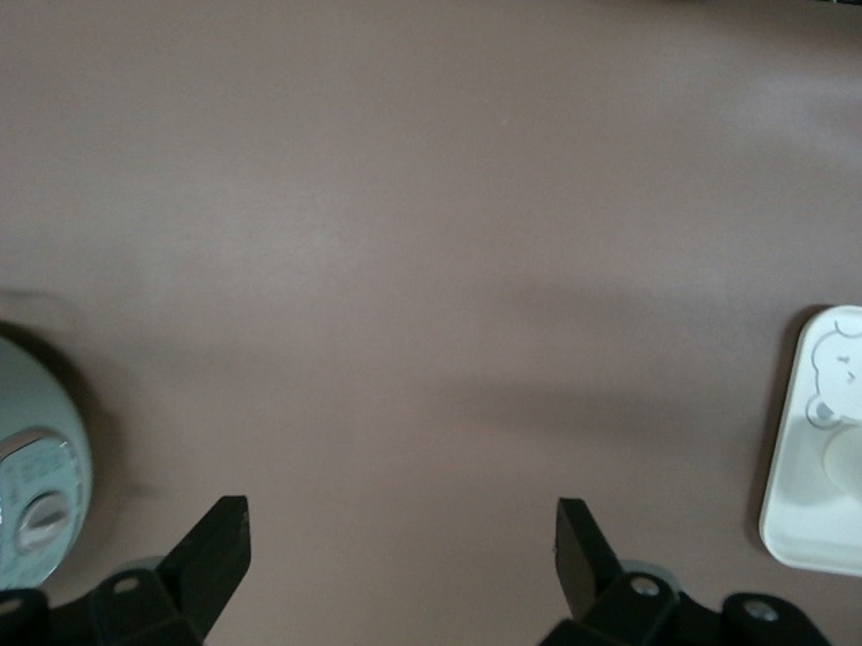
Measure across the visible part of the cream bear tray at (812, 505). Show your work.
Physical span ≈ 21.0 cm
Opposite edges: (810, 319), (810, 568)
Apparent span = 568 − 319 = 249 px
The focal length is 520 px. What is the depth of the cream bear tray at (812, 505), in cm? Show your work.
Distance = focal length × physical span / apparent span = 520 × 21.0 / 249 = 43.9 cm
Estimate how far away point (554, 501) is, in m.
0.445
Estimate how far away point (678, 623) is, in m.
0.097
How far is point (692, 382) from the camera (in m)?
0.433
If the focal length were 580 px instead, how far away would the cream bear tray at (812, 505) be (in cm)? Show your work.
Distance = focal length × physical span / apparent span = 580 × 21.0 / 249 = 48.9 cm
